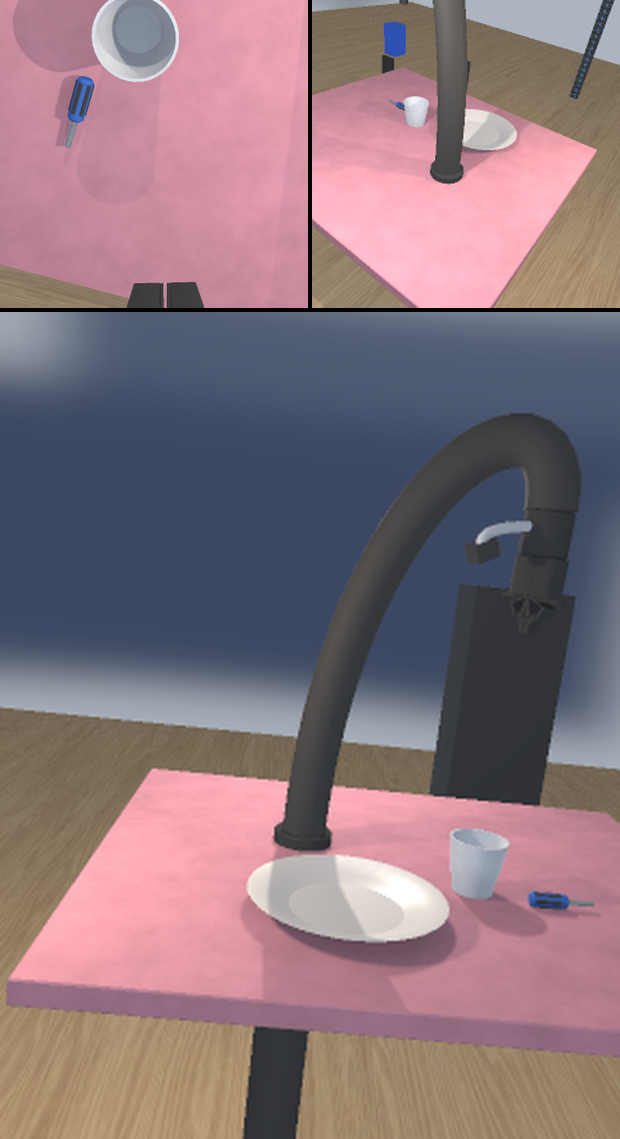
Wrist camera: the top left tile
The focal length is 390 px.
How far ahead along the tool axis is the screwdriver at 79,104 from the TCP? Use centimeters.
34.0 cm

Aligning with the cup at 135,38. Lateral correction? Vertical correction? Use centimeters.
3.0 cm to the left; 2.3 cm up

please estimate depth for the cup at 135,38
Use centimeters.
42.9 cm

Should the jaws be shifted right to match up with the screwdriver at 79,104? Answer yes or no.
no

